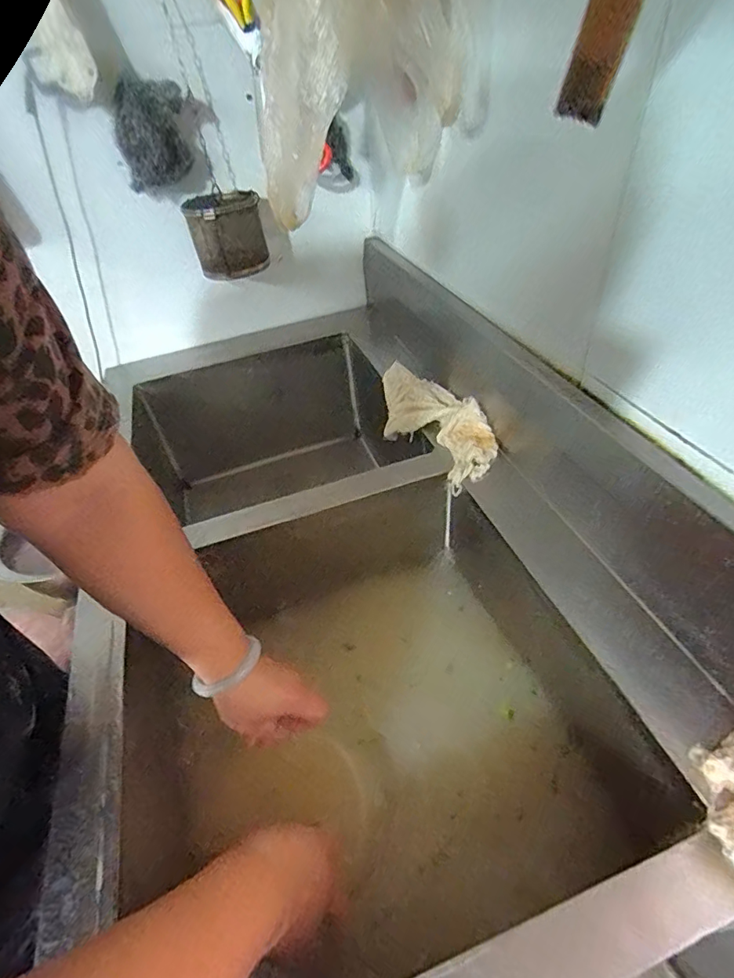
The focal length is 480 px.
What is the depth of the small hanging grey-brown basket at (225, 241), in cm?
77.1
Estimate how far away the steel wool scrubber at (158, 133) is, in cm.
67.0
